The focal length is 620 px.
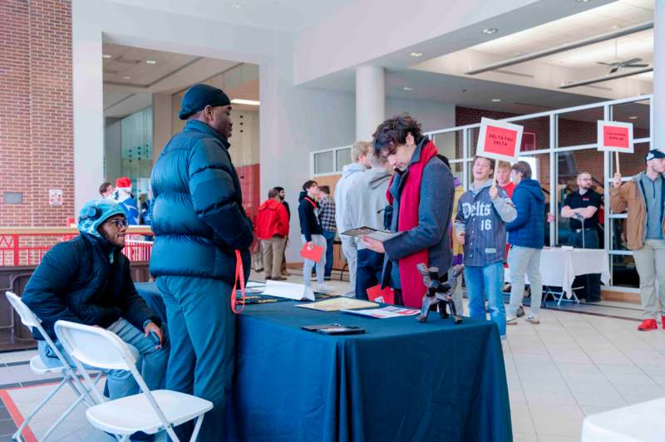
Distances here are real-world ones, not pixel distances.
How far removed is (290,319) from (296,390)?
12.3 inches

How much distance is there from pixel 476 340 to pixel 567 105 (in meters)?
14.7

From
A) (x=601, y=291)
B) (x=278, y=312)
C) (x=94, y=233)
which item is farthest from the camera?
(x=601, y=291)

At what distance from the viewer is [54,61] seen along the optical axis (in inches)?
423

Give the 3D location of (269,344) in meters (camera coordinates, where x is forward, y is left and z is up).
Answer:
(2.17, 0.22, -0.43)

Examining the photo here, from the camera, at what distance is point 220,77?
15.1 m

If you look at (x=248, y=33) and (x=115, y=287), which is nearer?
(x=115, y=287)

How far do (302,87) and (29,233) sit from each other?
27.6 ft

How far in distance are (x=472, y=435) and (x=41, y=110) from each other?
10466mm

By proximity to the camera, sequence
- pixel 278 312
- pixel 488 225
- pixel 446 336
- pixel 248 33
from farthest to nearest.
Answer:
1. pixel 248 33
2. pixel 488 225
3. pixel 278 312
4. pixel 446 336

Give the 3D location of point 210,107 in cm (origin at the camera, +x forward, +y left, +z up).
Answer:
(240, 47, 44)

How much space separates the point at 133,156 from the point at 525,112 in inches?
520

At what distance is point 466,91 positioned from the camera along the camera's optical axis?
1392 cm

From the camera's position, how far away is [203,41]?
12023 millimetres

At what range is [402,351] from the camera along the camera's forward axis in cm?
196

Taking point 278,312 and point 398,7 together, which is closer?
point 278,312

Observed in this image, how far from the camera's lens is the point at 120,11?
11211mm

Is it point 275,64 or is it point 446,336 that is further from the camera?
point 275,64

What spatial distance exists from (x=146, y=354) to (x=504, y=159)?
8.06 feet

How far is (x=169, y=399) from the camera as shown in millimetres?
2170

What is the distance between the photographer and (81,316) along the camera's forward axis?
9.29 ft

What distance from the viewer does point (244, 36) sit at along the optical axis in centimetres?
1254

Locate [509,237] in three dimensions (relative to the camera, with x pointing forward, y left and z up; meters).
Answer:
(5.80, -1.66, -0.15)
